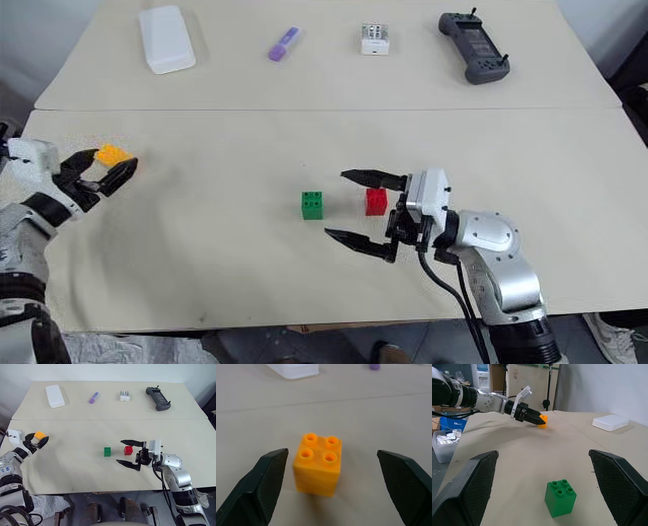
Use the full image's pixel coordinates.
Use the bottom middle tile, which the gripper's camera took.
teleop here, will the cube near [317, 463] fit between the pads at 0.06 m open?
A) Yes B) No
A
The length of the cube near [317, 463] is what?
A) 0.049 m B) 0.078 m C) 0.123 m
A
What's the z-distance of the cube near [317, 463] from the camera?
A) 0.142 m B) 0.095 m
B
